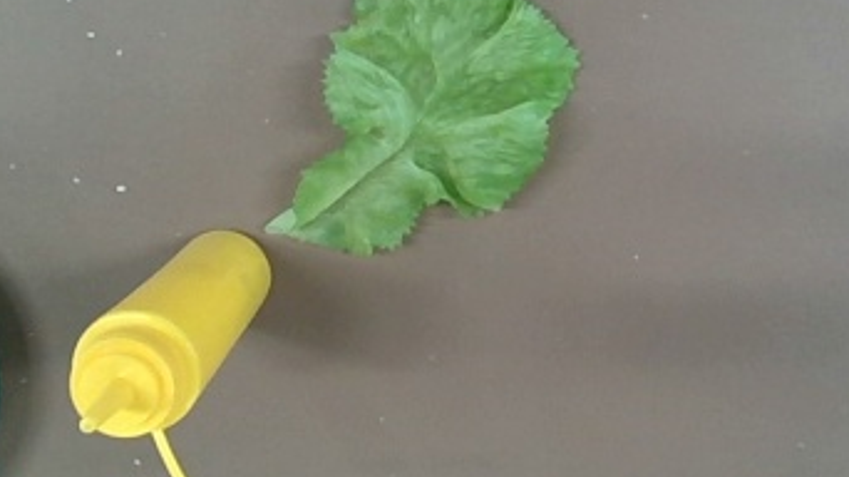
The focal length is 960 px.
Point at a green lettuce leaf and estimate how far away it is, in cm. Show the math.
Pixel: (450, 73)
Edge pixels: (325, 80), (543, 156)
Size in pixels = √((543 − 325)² + (156 − 80)²) = 231 px
Actual size ≈ 10.7 cm
Depth = focal length × actual size / size in pixels = 960 × 10.7 / 231 = 44.5 cm
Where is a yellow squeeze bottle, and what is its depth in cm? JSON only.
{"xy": [147, 358], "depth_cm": 34.0}
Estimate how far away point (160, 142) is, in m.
0.48
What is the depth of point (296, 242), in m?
0.49
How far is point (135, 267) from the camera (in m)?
0.49
